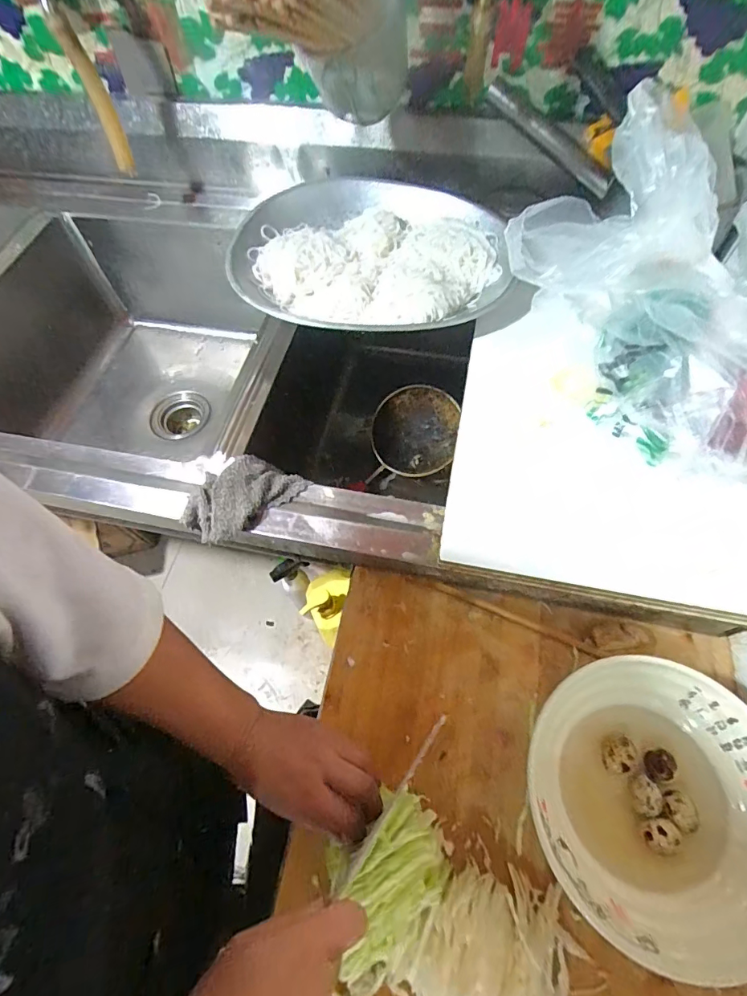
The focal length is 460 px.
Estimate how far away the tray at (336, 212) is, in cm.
63.0
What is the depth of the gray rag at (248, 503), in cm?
50.2
